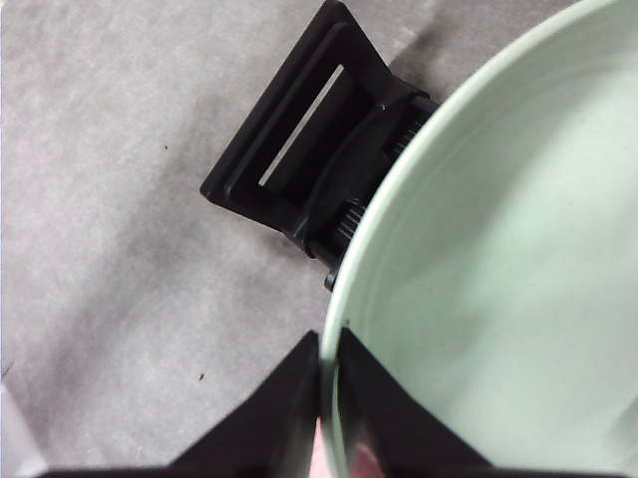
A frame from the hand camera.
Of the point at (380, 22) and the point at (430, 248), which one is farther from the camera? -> The point at (380, 22)
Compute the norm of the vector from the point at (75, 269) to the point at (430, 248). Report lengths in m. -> ~0.343 m
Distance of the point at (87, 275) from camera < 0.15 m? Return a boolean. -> False
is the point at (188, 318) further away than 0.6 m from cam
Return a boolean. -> False
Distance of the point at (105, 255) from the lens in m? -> ~0.364 m
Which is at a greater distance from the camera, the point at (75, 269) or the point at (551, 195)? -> The point at (75, 269)
